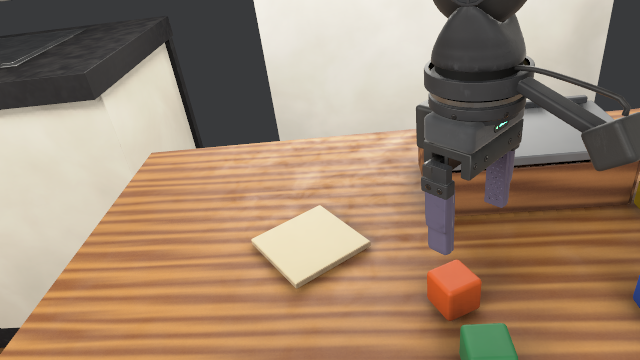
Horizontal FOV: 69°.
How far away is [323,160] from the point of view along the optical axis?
2.302ft

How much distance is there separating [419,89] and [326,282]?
1.76 metres

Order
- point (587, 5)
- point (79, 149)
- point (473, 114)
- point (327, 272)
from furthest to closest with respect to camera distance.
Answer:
point (587, 5) → point (79, 149) → point (327, 272) → point (473, 114)

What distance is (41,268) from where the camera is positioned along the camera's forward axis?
5.794ft

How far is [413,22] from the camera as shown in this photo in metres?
1.95

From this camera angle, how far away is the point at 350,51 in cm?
202.7

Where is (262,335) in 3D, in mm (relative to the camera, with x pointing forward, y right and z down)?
(431, -53, 144)

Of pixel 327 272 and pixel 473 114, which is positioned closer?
pixel 473 114

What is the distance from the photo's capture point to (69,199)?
158.8cm

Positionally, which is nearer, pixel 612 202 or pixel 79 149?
pixel 612 202

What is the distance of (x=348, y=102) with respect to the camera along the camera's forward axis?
215.2 centimetres

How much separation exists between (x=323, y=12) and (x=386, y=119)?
566 mm

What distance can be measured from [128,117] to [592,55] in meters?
1.88

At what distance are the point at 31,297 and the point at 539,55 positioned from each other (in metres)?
2.32

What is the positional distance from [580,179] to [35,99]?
1.38m

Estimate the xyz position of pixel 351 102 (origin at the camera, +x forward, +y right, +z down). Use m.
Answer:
(2.151, 0.146, -0.358)

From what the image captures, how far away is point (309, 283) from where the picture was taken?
0.48 metres

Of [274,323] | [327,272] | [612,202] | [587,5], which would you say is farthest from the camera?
[587,5]

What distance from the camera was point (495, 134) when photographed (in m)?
0.31

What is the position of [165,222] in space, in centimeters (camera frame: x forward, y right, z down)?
(61.2, -20.3, 5.6)

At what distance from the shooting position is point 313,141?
0.76 meters

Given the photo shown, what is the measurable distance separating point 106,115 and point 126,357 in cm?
115.0

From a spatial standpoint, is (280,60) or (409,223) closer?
(409,223)
